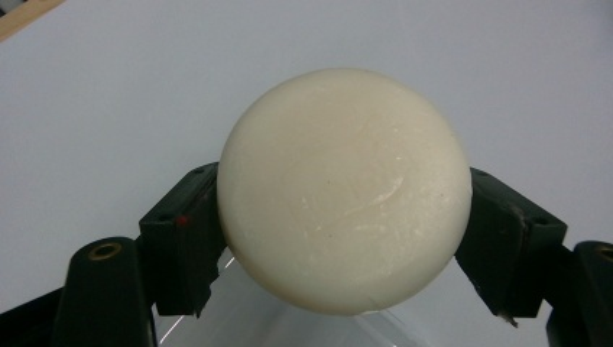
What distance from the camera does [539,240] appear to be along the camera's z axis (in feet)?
0.220

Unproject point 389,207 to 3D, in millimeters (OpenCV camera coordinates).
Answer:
(19, 8, 71)

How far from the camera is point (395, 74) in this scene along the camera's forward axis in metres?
0.226

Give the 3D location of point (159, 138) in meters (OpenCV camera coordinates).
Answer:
(-0.096, -0.023, 0.205)

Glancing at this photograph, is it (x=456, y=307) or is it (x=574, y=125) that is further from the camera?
(x=574, y=125)

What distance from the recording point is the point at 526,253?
68 mm

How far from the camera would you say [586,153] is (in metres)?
0.204

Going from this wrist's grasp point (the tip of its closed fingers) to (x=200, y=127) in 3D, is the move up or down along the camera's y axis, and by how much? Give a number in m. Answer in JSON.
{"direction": "up", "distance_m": 0.037}

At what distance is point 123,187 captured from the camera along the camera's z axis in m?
0.192

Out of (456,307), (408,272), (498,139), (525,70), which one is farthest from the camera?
(525,70)

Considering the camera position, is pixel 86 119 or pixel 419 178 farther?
pixel 86 119

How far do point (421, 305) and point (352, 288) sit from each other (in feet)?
0.408

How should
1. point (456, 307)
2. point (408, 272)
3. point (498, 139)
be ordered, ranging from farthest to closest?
point (498, 139) > point (456, 307) > point (408, 272)

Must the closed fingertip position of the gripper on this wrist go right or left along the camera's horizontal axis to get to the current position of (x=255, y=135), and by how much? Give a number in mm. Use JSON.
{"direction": "left", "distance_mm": 23}

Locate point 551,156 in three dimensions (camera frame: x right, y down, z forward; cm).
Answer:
(16.1, -1.0, 20.3)

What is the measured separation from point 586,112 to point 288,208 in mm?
251

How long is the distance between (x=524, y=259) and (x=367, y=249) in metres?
0.035

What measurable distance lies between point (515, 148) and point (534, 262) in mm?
167

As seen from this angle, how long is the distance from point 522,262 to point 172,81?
0.226m

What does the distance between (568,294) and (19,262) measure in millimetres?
244

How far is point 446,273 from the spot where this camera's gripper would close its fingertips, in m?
0.106

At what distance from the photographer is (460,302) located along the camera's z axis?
0.557 ft

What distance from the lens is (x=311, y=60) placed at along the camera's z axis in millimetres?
231

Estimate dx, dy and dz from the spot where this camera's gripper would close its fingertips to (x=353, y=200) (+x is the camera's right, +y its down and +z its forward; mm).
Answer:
(0, 0, -40)

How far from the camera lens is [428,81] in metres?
0.224

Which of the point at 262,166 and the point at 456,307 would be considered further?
the point at 456,307

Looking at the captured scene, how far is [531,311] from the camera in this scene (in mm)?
72
